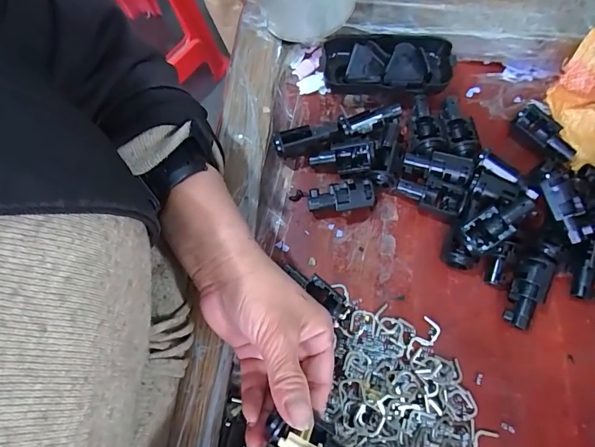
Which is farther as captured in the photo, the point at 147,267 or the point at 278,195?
the point at 278,195

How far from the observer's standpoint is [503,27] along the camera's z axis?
34.4 cm

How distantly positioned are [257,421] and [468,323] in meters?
0.170

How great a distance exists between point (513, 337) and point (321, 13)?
0.296 meters

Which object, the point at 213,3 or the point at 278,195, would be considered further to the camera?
the point at 213,3

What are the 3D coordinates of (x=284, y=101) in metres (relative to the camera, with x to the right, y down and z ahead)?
(-0.012, -0.110, 0.357)

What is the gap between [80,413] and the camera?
0.134 m

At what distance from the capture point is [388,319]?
0.297m

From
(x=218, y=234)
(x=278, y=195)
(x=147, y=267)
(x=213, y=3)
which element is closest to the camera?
(x=147, y=267)

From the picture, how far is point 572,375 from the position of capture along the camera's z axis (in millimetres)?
286

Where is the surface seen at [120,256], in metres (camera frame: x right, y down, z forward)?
(-0.072, 0.013, 0.160)

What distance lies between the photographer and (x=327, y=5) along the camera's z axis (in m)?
0.326

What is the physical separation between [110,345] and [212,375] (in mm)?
136

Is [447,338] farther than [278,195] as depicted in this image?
No

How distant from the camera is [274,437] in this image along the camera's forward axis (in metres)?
0.213

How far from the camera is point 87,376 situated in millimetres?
138

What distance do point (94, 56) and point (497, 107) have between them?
12.76 inches

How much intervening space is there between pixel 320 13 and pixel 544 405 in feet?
1.123

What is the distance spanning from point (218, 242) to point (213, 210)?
2.1 cm

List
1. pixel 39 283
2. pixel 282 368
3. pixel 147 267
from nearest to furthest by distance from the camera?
pixel 39 283 < pixel 147 267 < pixel 282 368

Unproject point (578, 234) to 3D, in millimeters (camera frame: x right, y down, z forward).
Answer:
(201, 8, 286)

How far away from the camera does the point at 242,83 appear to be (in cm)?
34.3

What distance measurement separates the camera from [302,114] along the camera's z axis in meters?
0.355
